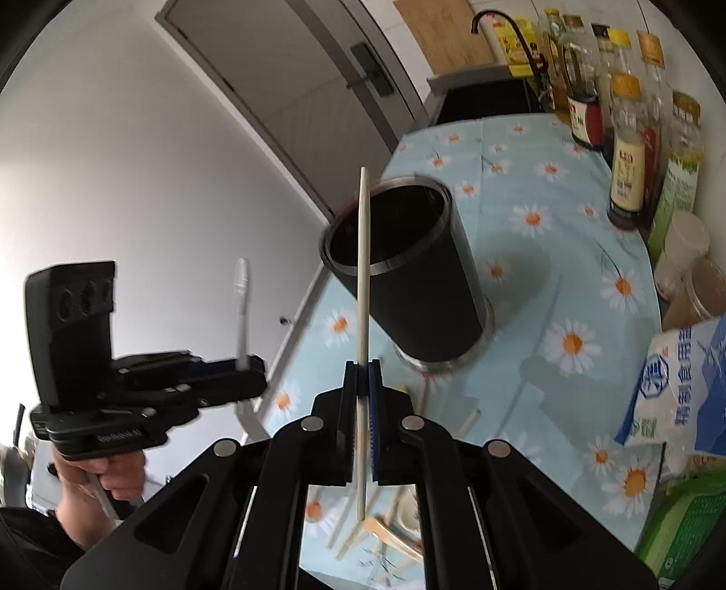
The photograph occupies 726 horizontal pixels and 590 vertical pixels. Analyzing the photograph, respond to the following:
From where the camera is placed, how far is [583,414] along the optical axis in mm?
174

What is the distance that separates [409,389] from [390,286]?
0.152 metres

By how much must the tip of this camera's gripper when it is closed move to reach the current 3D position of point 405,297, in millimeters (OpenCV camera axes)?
(30, -39, 56)

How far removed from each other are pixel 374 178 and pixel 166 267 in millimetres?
1183

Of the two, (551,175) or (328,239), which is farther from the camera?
(551,175)

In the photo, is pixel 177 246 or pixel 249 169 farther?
pixel 249 169

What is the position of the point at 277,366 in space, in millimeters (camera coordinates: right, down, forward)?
(-505, 402, 1630)

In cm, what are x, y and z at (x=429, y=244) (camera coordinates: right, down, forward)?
(4.1, -3.3, 15.9)

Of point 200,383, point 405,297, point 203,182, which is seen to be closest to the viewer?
point 200,383

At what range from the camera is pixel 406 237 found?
0.251 metres

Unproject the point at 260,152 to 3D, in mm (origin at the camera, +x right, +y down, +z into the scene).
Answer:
(-599, -899, 1439)

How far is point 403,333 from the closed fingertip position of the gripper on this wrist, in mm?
110

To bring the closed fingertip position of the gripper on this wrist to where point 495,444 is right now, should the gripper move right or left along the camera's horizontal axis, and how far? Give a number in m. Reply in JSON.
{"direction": "right", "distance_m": 0.039}

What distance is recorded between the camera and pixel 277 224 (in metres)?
1.608

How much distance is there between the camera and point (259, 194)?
1.478 meters

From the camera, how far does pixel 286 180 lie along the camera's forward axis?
161.6 cm

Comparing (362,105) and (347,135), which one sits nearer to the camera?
(362,105)

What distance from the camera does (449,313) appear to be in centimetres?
21.0

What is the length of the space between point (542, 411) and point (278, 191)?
1.725 metres

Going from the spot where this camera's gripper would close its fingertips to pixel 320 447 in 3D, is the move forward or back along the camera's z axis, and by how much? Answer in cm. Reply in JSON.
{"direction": "back", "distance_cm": 5.6}

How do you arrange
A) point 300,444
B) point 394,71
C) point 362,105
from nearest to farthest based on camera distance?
point 300,444, point 394,71, point 362,105

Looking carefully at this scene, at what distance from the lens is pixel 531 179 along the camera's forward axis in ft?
1.154

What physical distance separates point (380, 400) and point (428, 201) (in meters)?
0.175

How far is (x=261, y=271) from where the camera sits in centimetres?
154.1

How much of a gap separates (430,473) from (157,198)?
57.08 inches

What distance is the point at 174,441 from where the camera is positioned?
41.57 inches

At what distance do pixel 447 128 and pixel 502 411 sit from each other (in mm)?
644
